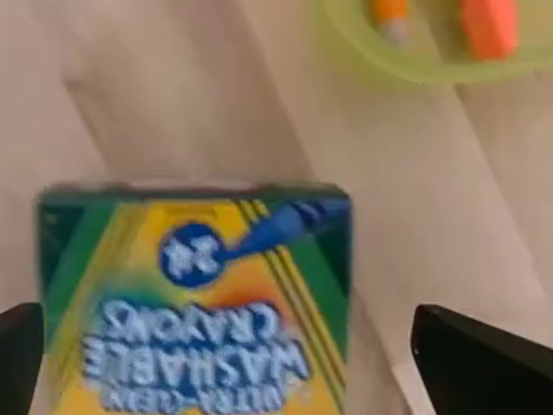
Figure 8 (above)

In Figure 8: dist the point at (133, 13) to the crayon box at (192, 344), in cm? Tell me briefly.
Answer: Roughly 8.7 centimetres.
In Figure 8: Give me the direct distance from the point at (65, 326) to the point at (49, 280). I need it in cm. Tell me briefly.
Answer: Approximately 1.2 centimetres.
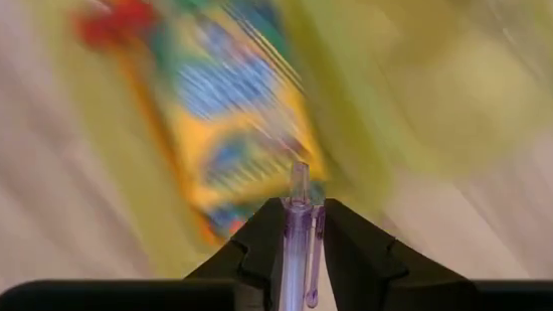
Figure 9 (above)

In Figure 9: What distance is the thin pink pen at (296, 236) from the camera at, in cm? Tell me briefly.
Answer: Roughly 10.9 centimetres.
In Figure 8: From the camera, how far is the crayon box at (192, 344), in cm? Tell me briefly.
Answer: 11.9 centimetres, roughly.
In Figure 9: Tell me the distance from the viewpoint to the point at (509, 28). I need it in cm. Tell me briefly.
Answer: Around 19.2 centimetres.
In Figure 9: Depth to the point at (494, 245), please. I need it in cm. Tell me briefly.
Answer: About 20.4 centimetres from the camera.
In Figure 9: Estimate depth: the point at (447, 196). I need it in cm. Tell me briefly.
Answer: Looks like 20.3 centimetres.
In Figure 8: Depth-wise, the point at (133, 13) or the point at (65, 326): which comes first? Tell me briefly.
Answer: The point at (65, 326) is closer to the camera.
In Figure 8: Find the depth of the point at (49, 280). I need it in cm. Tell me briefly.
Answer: Around 11.2 centimetres.
